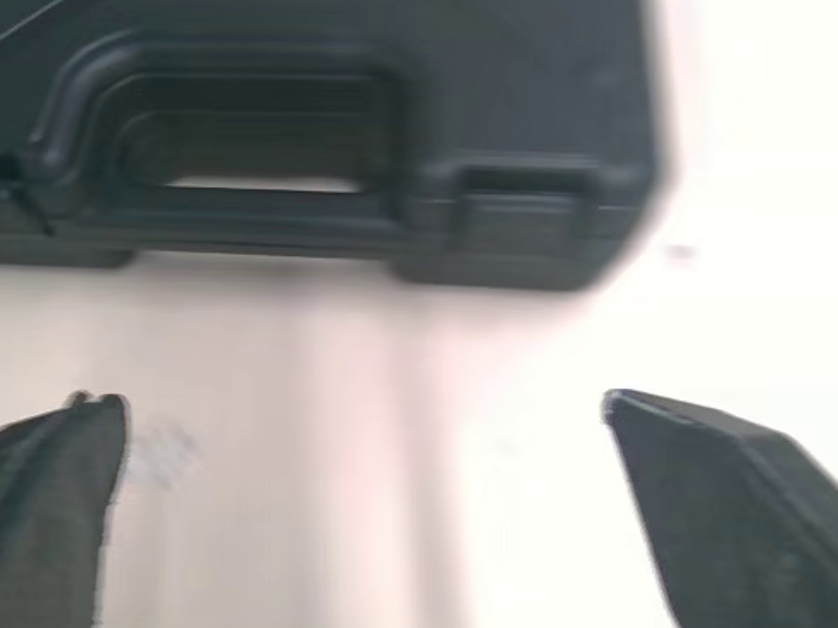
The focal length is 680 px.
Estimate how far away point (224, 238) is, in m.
0.197
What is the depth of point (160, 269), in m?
0.227
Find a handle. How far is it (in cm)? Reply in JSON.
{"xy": [255, 224], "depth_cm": 19.2}
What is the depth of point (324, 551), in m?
0.190
